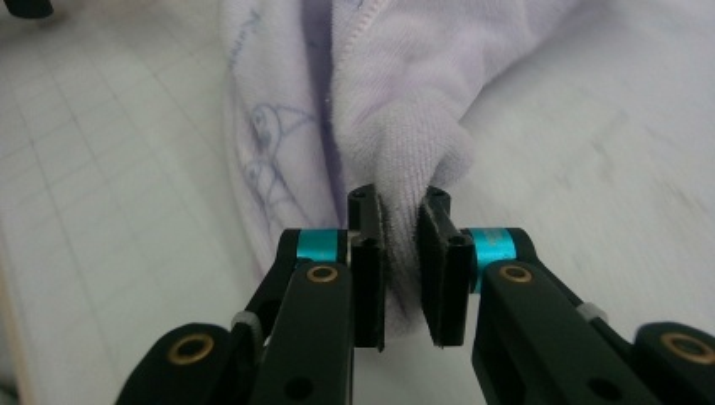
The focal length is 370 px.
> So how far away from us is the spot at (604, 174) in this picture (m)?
~0.141 m
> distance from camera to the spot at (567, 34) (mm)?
~185 mm
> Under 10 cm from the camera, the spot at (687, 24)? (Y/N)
N
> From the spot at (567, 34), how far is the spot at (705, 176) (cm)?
~9.3 cm
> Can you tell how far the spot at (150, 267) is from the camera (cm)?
~14.4 cm
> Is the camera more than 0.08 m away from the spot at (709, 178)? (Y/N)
Y
